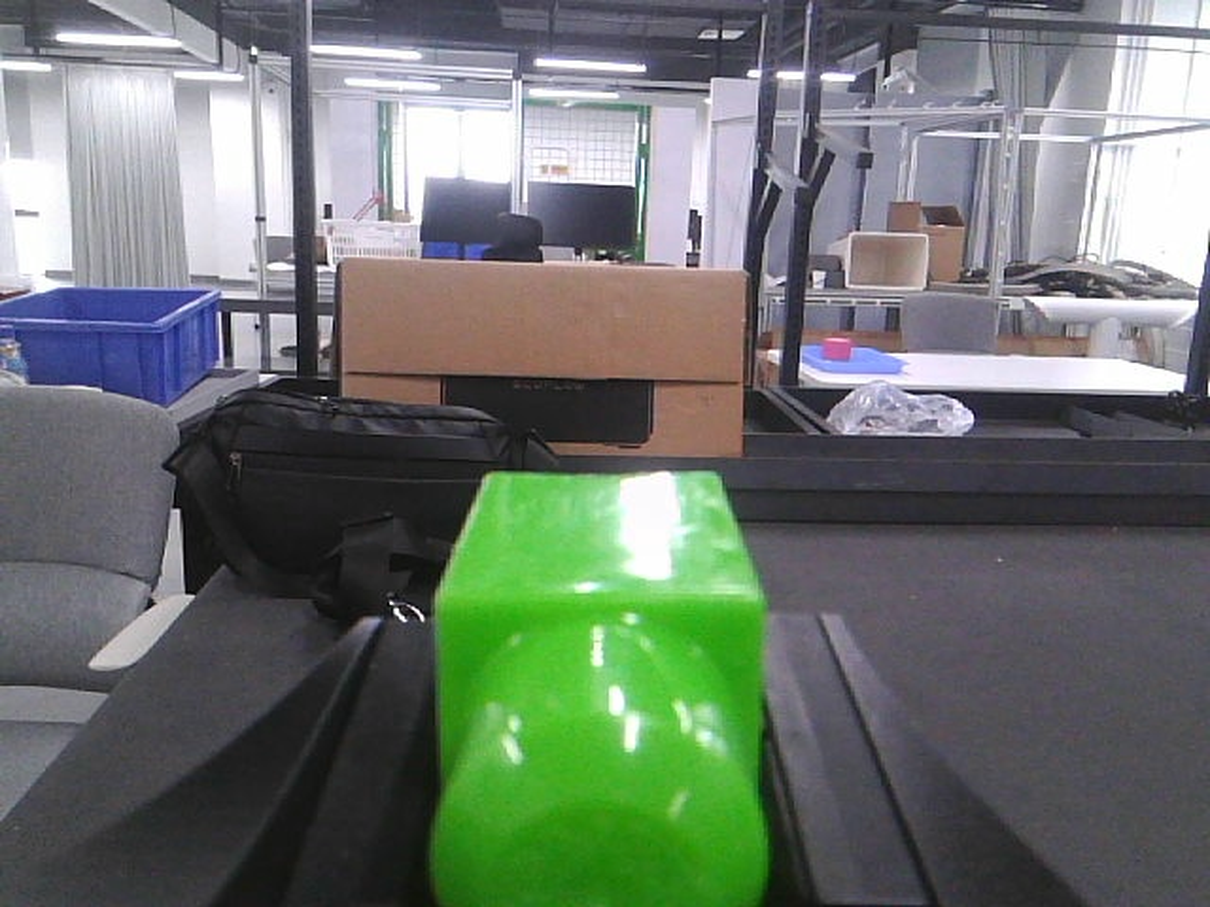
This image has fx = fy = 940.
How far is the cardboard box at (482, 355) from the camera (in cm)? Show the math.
Physical size: about 44.5 cm
Opposite edges: (341, 352), (742, 362)
Size in the image = sqrt((742 - 341)^2 + (362 - 352)^2) = 401 px
Depth = focal length * physical size / size in the image = 940 * 44.5 / 401 = 104.3 cm
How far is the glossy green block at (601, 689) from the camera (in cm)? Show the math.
Physical size: about 2.9 cm
Opposite edges: (439, 689), (760, 689)
Size in the image = 760 - 439 = 321 px
Depth = focal length * physical size / size in the image = 940 * 2.9 / 321 = 8.5 cm
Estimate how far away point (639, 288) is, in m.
1.039
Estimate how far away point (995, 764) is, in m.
0.614
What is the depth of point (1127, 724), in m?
0.667
